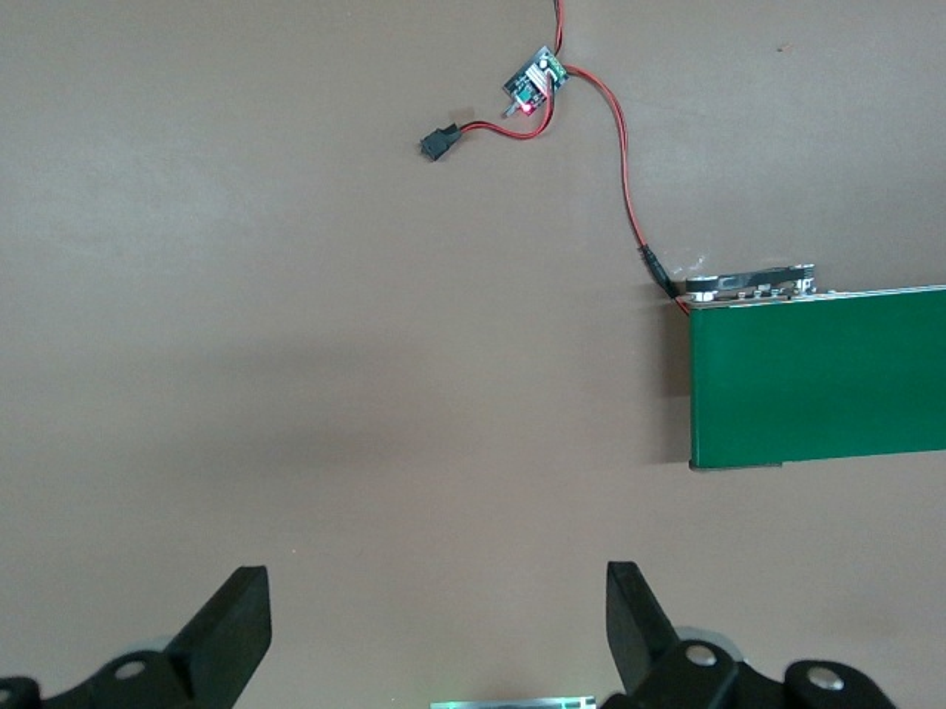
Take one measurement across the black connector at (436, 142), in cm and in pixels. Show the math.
Real size ≈ 3.9 cm
Endpoints: (425, 154), (455, 124)
Size in the image = √((455 - 425)² + (154 - 124)²) = 42 px
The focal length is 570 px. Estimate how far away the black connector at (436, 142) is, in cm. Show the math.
Distance = focal length × real size / size in the image = 570 × 3.9 / 42 = 52.9 cm
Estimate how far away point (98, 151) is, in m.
0.55
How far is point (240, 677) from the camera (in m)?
0.13
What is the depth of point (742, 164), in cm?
53.5
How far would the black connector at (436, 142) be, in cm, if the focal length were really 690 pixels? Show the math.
Distance = focal length × real size / size in the image = 690 × 3.9 / 42 = 64.1 cm
